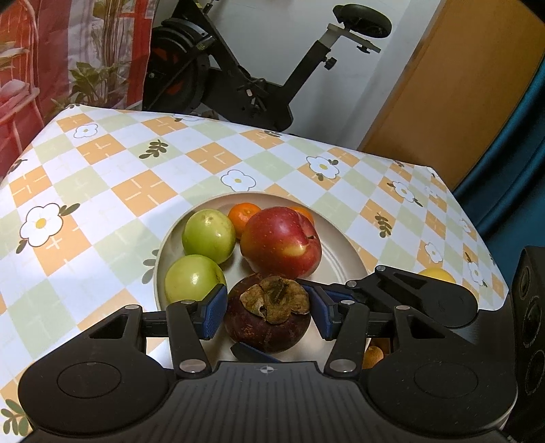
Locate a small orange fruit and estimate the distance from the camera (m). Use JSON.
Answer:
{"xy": [373, 354], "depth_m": 0.187}

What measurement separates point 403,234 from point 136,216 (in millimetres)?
354

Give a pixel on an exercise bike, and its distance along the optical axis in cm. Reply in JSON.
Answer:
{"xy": [245, 78], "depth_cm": 69.0}

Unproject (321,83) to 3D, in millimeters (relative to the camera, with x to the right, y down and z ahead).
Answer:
(253, -691, 1035)

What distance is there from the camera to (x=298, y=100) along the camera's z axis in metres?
1.12

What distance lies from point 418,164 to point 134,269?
0.71 meters

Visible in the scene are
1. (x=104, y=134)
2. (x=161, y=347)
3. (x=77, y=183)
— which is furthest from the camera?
(x=104, y=134)

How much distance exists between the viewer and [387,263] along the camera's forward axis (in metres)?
0.30

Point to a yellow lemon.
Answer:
(436, 274)

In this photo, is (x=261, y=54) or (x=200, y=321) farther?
(x=261, y=54)

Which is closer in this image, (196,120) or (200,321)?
(200,321)

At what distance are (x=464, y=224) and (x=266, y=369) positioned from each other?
1.973 feet

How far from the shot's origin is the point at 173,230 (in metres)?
0.20

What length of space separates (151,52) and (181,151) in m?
0.92

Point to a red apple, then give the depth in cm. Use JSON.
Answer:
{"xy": [281, 242], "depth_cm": 18.3}

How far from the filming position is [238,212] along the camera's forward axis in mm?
230

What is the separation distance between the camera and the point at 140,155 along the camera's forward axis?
0.28 meters

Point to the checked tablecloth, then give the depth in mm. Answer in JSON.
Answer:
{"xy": [136, 191], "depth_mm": 246}

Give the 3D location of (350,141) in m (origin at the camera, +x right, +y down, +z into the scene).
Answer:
(0.428, -0.460, 1.215)

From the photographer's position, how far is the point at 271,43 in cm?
95.1

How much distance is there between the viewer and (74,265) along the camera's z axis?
6.88 inches

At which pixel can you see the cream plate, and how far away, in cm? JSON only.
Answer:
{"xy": [344, 250], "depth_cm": 25.6}

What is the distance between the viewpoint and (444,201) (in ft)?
1.59
